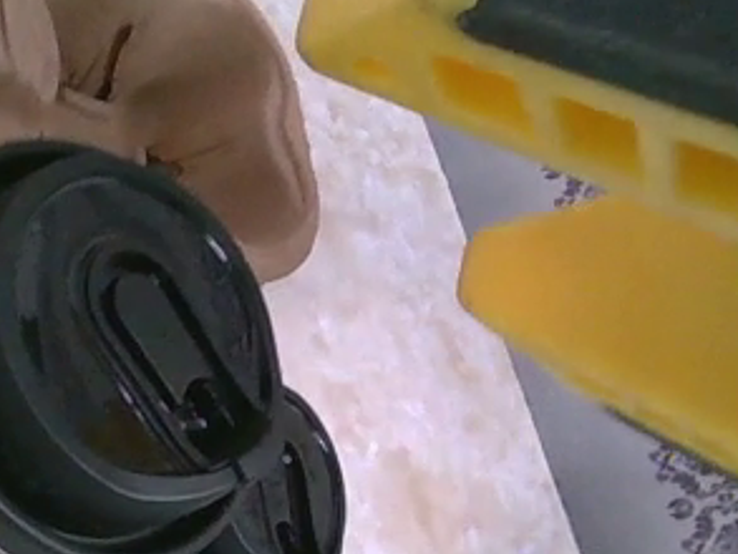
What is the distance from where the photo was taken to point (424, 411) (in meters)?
0.52

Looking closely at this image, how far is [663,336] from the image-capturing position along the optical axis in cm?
17.2

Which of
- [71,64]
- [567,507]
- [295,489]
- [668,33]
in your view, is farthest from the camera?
[567,507]

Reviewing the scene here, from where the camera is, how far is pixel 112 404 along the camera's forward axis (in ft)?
0.55

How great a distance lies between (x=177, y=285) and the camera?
0.626 feet

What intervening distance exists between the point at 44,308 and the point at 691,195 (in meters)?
0.11

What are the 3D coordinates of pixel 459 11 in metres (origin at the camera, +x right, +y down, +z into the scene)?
(0.006, -0.020, 0.079)

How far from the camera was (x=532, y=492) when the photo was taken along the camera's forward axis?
59.1cm

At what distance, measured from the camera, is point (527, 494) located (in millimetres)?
583

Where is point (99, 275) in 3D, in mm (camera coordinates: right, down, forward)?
(-49, 0, 177)

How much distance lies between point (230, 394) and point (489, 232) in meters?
0.06

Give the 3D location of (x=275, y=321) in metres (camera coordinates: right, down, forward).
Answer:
(-0.042, 0.020, 0.440)

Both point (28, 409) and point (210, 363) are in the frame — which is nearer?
point (28, 409)

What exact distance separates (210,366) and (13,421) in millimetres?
47

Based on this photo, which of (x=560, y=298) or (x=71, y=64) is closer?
(x=560, y=298)

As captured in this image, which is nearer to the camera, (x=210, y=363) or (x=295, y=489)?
(x=210, y=363)

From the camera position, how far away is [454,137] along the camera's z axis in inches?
28.85

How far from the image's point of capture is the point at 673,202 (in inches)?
3.48

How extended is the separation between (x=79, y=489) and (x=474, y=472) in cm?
40.1

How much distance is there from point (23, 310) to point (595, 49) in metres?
0.12

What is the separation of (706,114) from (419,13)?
2.3 centimetres

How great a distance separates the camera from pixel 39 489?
15.9 cm

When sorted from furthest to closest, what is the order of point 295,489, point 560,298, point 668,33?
point 295,489, point 560,298, point 668,33
